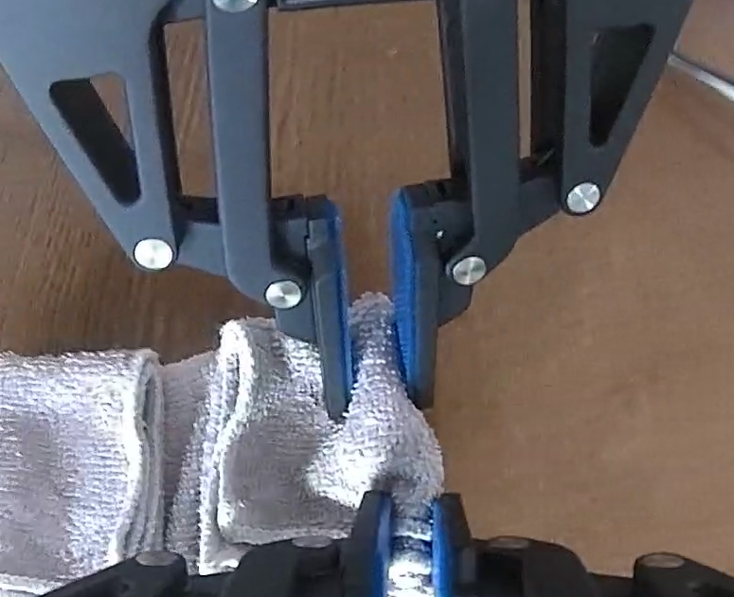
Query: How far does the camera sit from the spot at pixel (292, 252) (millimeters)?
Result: It's about 134mm away.
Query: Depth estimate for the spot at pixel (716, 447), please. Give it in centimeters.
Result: About 19cm from the camera.
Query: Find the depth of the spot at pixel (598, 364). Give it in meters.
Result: Maybe 0.20m.
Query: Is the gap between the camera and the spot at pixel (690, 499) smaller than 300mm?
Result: Yes.
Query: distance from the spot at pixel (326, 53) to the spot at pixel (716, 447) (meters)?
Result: My estimate is 0.19m.
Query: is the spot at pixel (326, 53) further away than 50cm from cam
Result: No.
